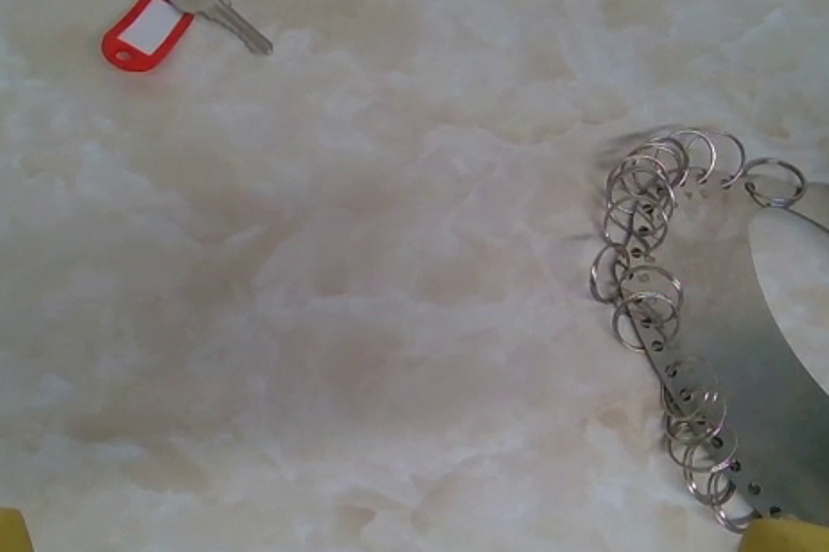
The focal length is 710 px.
(1) Relative to the plain silver key at column 226, row 11, is steering to the left a move toward or away from it?
Solution: toward
(2) If the plain silver key at column 226, row 11 is the target, which direction of camera turn would worsen the aim, right or left?
Solution: right
(3) Is it true that the red tag at column 148, row 33 is anywhere but the right half of the image?
Solution: yes
